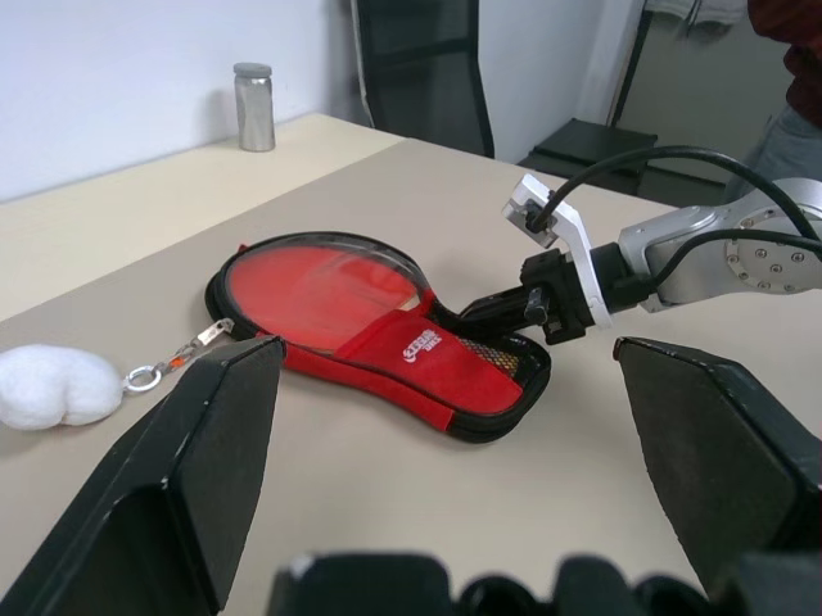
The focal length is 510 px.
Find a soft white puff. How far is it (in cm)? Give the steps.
Location: (53, 385)
Opposite edges: (61, 347), (61, 421)
Apparent span = 421 − 347 = 74 px
Real span ≈ 4.4 cm
Depth = focal length × real span / apparent span = 510 × 4.4 / 74 = 30.3 cm
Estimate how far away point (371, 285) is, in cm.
44.7
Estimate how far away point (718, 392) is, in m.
0.07
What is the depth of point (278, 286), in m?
0.43
